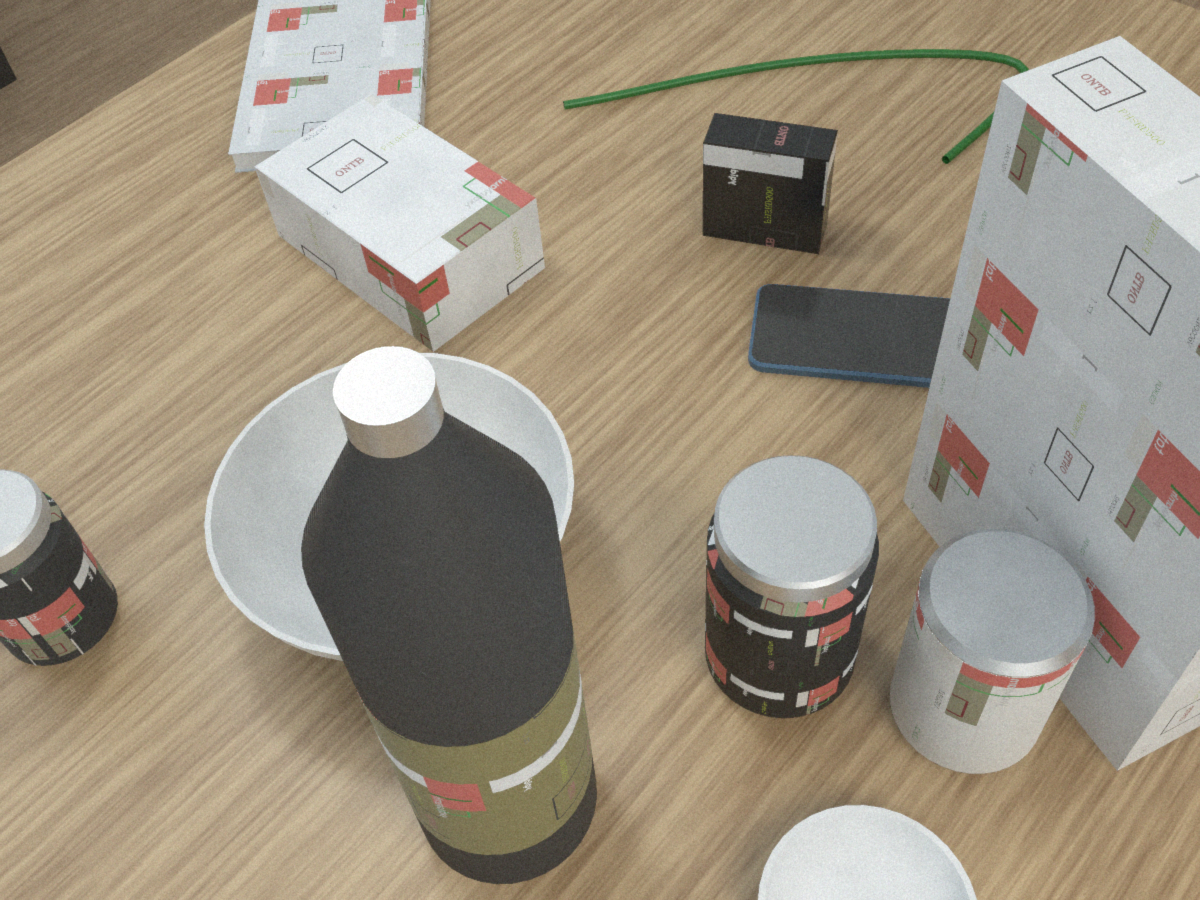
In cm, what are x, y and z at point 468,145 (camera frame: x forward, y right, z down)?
(91.6, -9.6, -22.3)

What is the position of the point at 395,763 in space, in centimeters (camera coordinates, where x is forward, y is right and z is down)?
(50.9, -8.3, 12.8)

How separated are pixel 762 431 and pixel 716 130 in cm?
19.6

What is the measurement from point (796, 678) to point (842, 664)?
25 millimetres

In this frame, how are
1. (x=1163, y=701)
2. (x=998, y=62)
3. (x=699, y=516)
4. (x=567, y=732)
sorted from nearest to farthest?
(x=567, y=732) < (x=1163, y=701) < (x=699, y=516) < (x=998, y=62)

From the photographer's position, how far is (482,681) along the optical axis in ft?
1.409

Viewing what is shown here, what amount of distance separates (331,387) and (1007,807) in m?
0.417

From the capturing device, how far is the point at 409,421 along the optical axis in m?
0.361

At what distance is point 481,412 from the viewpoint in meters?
0.712

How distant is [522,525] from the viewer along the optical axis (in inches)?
16.13

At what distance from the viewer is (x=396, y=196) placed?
0.792 meters

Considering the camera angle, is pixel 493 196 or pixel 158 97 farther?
pixel 158 97

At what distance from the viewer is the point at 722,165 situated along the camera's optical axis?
0.791 meters

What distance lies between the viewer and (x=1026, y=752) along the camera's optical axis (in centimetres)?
60.2

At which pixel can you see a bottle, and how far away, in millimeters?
(454, 622), 401 millimeters

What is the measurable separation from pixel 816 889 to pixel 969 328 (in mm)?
266

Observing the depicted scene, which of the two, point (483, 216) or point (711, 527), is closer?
point (711, 527)

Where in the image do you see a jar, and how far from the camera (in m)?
[788,584], 0.531 m

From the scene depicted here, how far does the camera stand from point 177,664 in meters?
0.669
